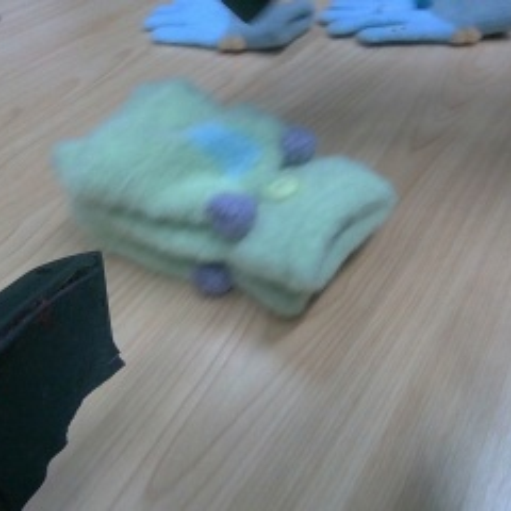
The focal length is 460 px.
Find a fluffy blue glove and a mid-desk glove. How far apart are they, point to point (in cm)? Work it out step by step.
Fluffy blue glove: pixel (460, 28), depth ≈ 30.4 cm
Mid-desk glove: pixel (277, 24), depth ≈ 30.7 cm
Difference across the image ≈ 12.1 cm
Depth difference = 30.7 − 30.4 = 0.3 cm
Distance = √(difference across the image² + depth difference²) = √(12.1² + 0.3²) = 12.1 cm
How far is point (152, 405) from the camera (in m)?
0.145
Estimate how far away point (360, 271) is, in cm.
17.8
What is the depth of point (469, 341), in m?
0.155
